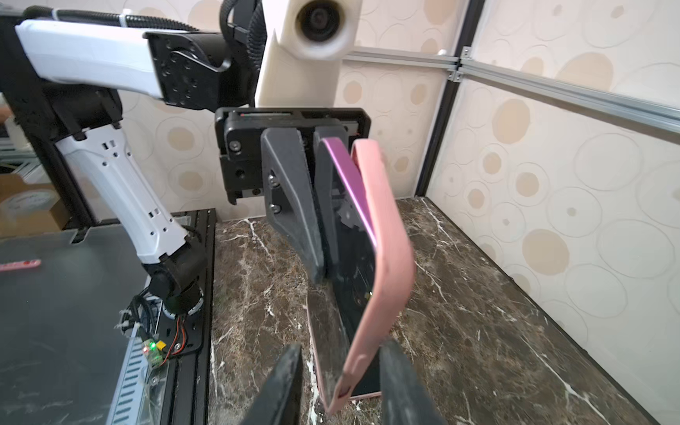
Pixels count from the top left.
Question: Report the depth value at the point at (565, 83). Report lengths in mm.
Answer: 529 mm

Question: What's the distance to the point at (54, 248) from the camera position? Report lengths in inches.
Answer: 23.7 in

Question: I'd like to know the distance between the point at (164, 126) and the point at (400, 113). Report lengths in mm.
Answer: 653 mm

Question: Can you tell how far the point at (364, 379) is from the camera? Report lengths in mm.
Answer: 73 mm

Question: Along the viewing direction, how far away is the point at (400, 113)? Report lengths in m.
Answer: 0.824 m

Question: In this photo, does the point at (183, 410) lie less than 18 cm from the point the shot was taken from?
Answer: nope

